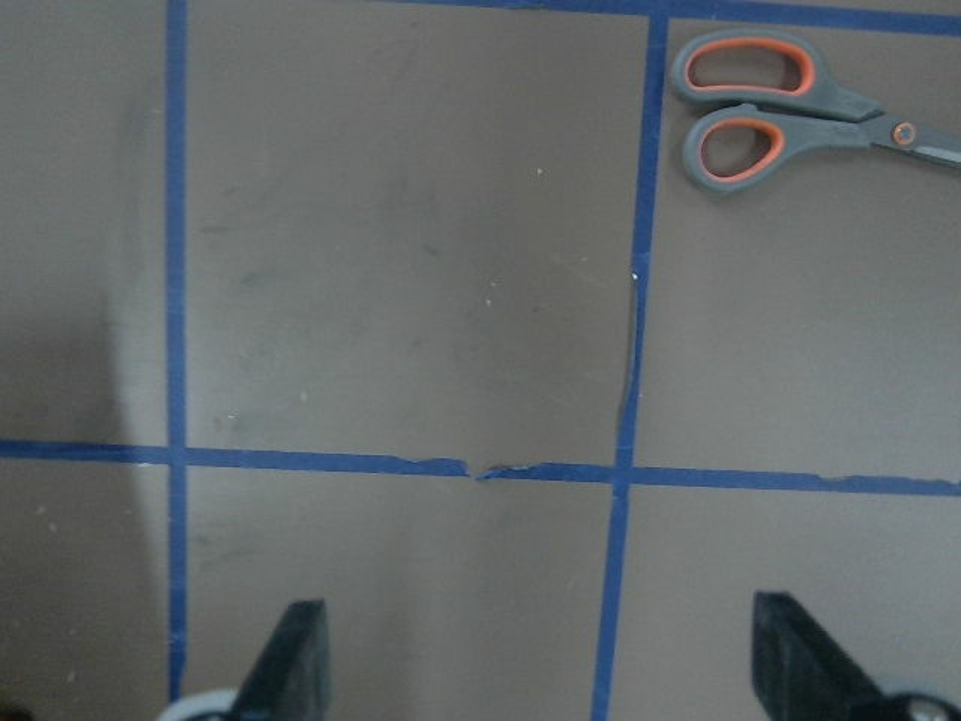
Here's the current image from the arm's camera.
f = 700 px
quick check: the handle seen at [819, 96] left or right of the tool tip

right

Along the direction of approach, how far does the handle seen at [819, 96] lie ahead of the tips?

20.1 centimeters

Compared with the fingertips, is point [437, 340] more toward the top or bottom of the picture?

top

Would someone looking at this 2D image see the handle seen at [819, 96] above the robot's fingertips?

yes

